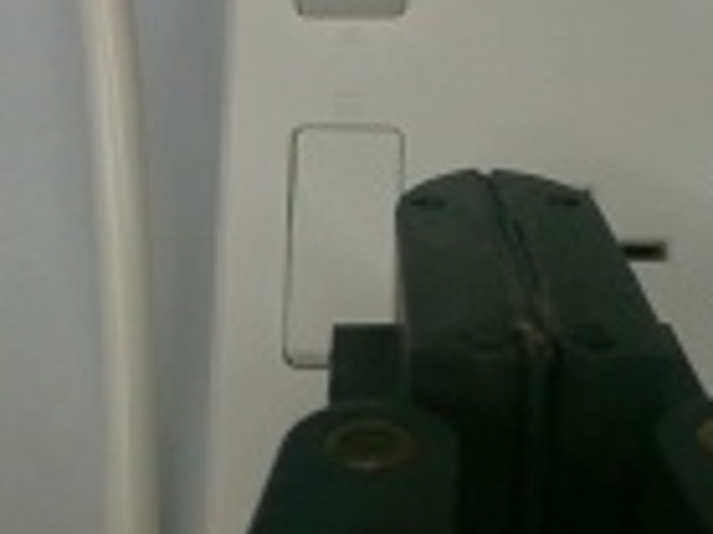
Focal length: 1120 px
How far does the camera sit from the surface at 110,310? (Unit: centimetres)
14.9
Distance from camera to the surface at 320,449: does it exceed 20cm? (Y/N)
N
Quick sanity check: the surface at 300,521 more than 3cm out from the camera? (Y/N)
Y
For this image, determine the depth of the surface at 346,38. (Unit: centimetres)
14.1
The surface at 397,433 and the surface at 459,48: which one is nearer to the camera?
surface at 397,433
Say the depth of the surface at 618,433. (Unit: centimetres)
7.2
